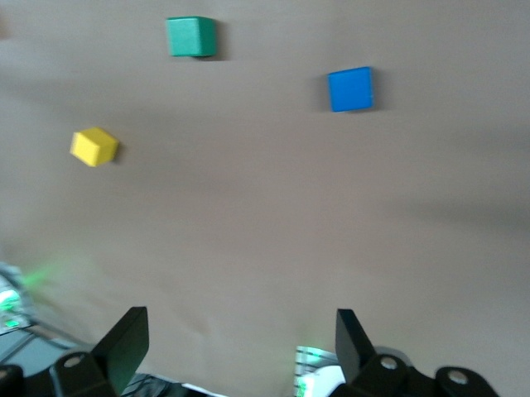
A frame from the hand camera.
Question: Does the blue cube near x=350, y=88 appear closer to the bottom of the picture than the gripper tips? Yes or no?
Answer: No.

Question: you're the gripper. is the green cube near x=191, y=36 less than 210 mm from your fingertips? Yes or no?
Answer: No.

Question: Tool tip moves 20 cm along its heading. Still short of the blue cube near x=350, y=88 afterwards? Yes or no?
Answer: Yes.

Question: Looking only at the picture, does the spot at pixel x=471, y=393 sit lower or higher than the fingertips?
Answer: The spot at pixel x=471, y=393 is lower in the picture.

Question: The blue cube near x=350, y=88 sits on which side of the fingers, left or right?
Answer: Compared with the jaws, the blue cube near x=350, y=88 is off to the right.

